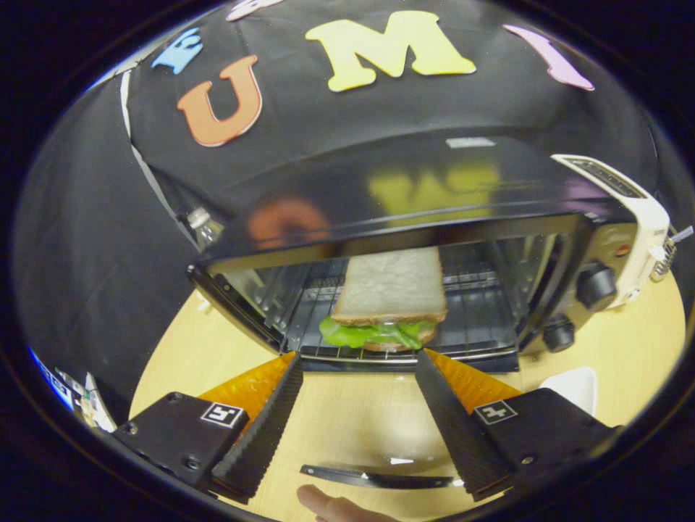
Prompt: From the camera, how far is the spot at (x=280, y=315)?
Response: 251 mm

Prompt: From the camera, how far is the spot at (x=338, y=341)?
Response: 236 mm

Prompt: From the camera, how far is the spot at (x=463, y=340)?
Response: 207 mm

Prompt: From the camera, how far is the spot at (x=490, y=126)?
Response: 368 mm

